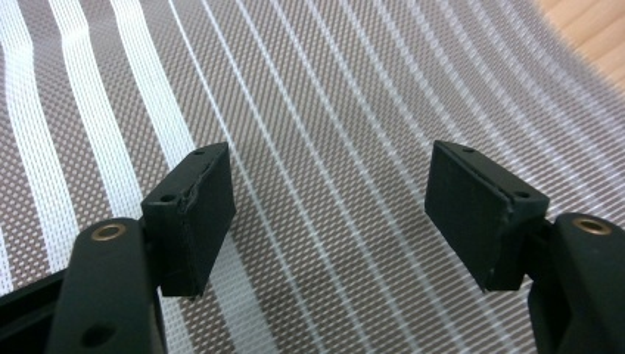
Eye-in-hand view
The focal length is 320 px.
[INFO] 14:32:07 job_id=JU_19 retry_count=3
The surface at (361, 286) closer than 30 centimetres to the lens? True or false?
true

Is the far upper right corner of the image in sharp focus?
No, the far upper right corner appears soft and blurred.

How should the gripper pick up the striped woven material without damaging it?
It should grasp the material gently by an edge and lift it slowly, to avoid snagging or creasing the weave.

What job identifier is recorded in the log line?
The job identifier is JU_19.

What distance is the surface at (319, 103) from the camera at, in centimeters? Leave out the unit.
14.3

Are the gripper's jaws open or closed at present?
The gripper's jaws are open, with a clear gap between them.

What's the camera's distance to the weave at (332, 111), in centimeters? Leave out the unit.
14.2

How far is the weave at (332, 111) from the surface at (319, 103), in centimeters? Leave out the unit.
0.7

